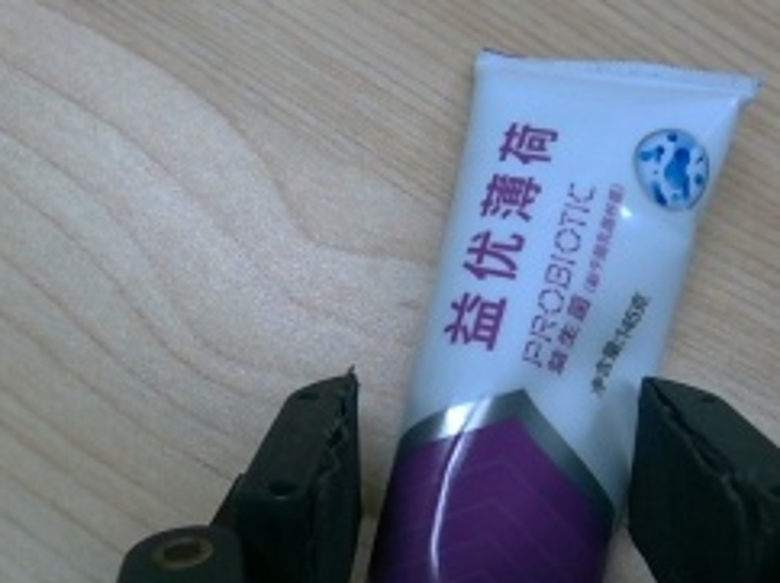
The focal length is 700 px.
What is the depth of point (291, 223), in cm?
12.0
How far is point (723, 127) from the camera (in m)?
0.108
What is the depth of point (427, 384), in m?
0.098
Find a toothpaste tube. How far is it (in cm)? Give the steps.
Pixel: (597, 136)
Endpoints: (412, 396), (629, 443)
Size in pixels = √((629 − 412)² + (443 − 396)²) = 222 px
True size ≈ 3.2 cm
Distance from the camera = focal length × true size ÷ size in pixels = 700 × 3.2 ÷ 222 = 10.1 cm
